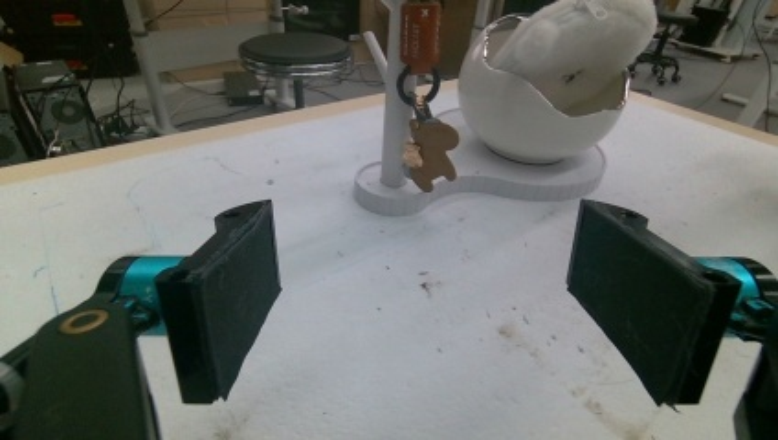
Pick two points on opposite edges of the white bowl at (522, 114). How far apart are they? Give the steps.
Physical size ≈ 12.7 cm
Edges: (463, 61), (604, 134)
Apparent size = √((604 - 463)² + (134 - 61)²) = 159 px
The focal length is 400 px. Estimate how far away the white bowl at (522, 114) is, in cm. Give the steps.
Distance from the camera = focal length · physical size / apparent size = 400 · 12.7 / 159 = 31.9 cm
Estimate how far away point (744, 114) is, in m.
2.296
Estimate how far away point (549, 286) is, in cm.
24.3
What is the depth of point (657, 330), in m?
0.076
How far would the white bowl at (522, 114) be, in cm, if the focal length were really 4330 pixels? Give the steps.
Distance from the camera = focal length · physical size / apparent size = 4330 · 12.7 / 159 = 345.9 cm
